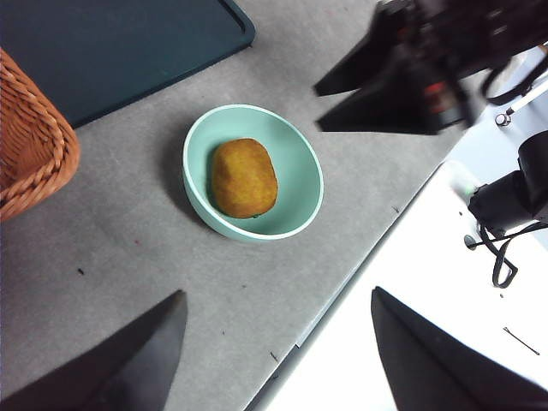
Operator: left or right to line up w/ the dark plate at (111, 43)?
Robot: left
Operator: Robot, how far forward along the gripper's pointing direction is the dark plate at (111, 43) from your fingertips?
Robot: 281 millimeters
